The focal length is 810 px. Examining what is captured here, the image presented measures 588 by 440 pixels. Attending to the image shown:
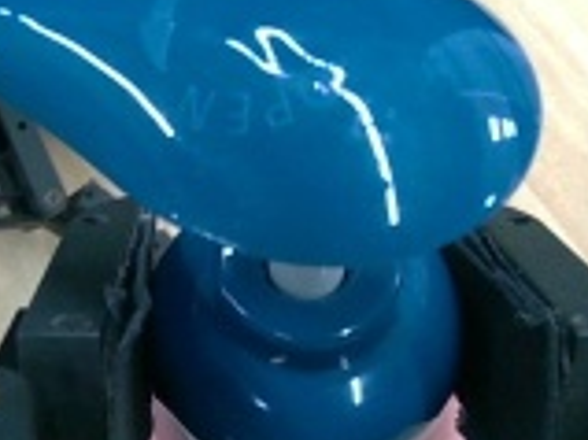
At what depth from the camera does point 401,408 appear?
0.079 m

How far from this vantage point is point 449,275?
91 mm

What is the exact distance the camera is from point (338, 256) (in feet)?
0.191

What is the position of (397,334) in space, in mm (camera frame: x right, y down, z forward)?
(10, 11, 80)

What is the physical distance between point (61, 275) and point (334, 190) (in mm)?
37

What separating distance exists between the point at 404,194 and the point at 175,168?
16 mm

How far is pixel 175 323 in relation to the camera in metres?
0.082

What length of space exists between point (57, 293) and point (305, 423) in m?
0.027

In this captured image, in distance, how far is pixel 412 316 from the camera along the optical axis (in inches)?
3.23

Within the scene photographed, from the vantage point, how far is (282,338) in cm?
7.4

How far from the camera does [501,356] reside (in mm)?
84

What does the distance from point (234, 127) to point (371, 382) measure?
0.109ft

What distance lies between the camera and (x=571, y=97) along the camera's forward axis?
317 millimetres

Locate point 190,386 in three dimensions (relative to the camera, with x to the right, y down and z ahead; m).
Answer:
(-0.011, 0.017, 0.081)

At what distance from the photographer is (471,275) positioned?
0.089 meters

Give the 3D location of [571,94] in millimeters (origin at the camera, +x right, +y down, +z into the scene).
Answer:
(106, -48, 317)
